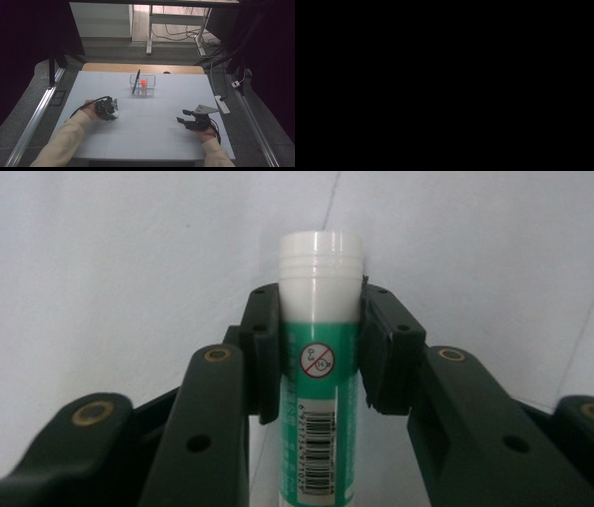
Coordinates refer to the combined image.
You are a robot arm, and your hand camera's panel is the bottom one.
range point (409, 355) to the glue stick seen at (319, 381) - 23 millimeters.
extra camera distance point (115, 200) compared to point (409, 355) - 41 millimeters.
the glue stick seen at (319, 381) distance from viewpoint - 78 millimeters.
